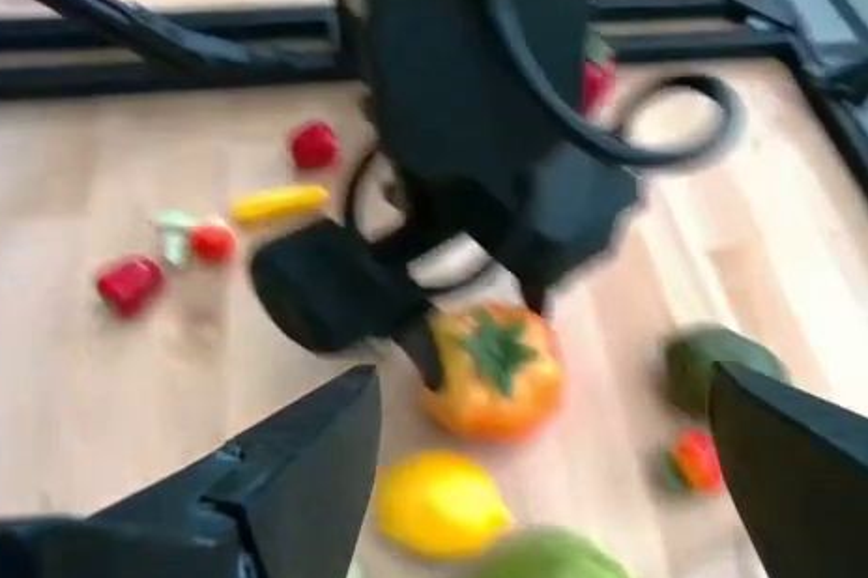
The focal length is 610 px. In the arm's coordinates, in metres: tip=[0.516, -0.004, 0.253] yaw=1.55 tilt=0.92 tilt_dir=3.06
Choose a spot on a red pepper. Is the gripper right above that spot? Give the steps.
Red pepper: pixel (130, 283)
Where the gripper would land: (469, 573)
Error right in the picture: about -0.203 m
Error up in the picture: about 0.155 m
Picture right, in the arm's axes = (cos(yaw), sin(yaw)) = (cos(1.55), sin(1.55)) = (0.021, 1.000)
Picture up, in the arm's axes = (-sin(yaw), cos(yaw)) = (-1.000, 0.021)
Move = error right * picture right + error up * picture up = -0.203 * (0.021, 1.000) + 0.155 * (-1.000, 0.021) = (-0.159, -0.200) m
Target = tip + move = (0.516, -0.004) + (-0.159, -0.200) = (0.357, -0.204) m
Distance to move = sqrt((-0.159)^2 + (-0.200)^2) = 0.256 m
Lined up (within 0.02 m)? 0.256 >= 0.02, so no
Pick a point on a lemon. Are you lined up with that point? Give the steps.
Lemon: pixel (446, 517)
Where the gripper would land: (469, 573)
Error right in the picture: about -0.012 m
Error up in the picture: about 0.023 m
Picture right, in the arm's axes = (cos(yaw), sin(yaw)) = (cos(1.55), sin(1.55)) = (0.021, 1.000)
Picture up, in the arm's axes = (-sin(yaw), cos(yaw)) = (-1.000, 0.021)
Move = error right * picture right + error up * picture up = -0.012 * (0.021, 1.000) + 0.023 * (-1.000, 0.021) = (-0.023, -0.012) m
Target = tip + move = (0.516, -0.004) + (-0.023, -0.012) = (0.493, -0.016) m
Distance to move = sqrt((-0.023)^2 + (-0.012)^2) = 0.026 m
Lined up (within 0.02 m)? 0.026 >= 0.02, so no
